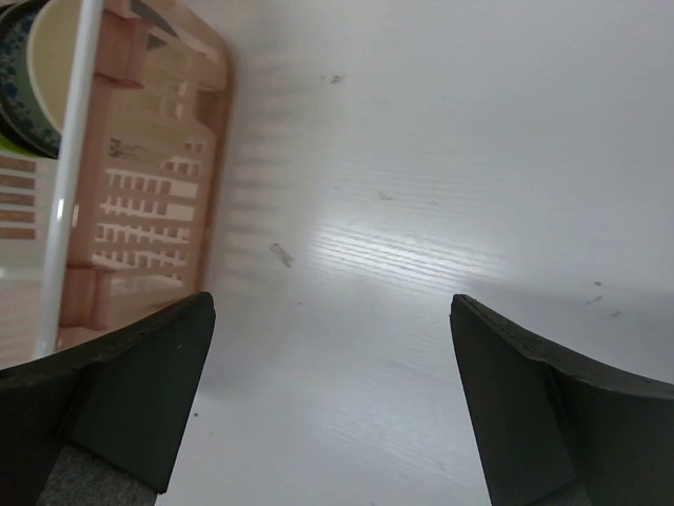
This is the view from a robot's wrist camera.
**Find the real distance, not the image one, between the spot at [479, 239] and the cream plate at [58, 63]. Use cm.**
35.3

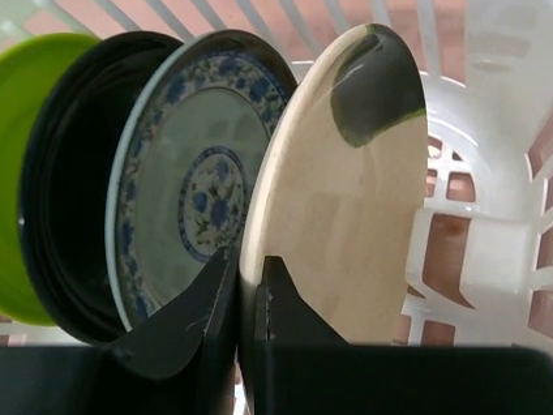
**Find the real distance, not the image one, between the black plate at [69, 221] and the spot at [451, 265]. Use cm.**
16.3

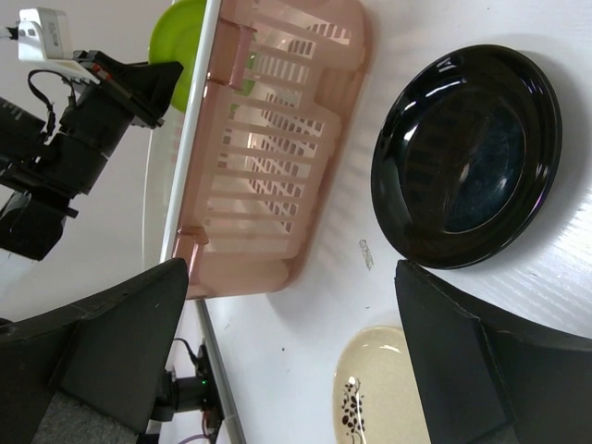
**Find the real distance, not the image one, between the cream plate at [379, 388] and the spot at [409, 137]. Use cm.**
20.6

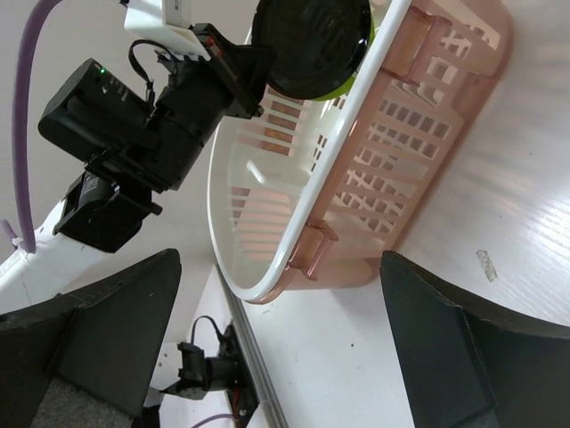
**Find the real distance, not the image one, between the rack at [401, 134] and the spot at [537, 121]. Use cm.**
12.0

